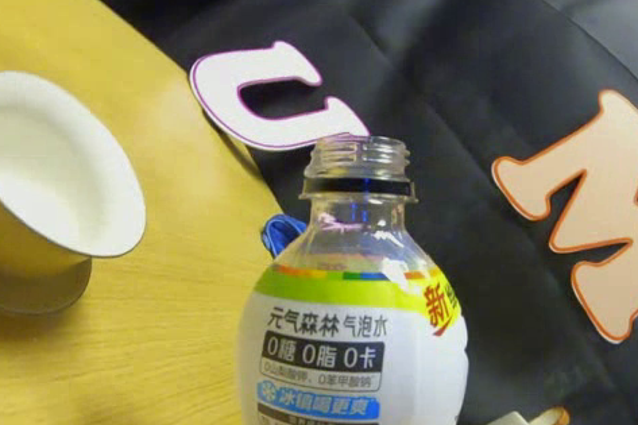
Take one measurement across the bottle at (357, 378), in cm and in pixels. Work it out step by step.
Physical size ≈ 5.7 cm
Endpoints: (238, 378), (466, 378)
Apparent size = 466 - 238 = 228 px
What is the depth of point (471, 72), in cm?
78.4
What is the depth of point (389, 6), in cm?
83.5
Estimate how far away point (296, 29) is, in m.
0.85
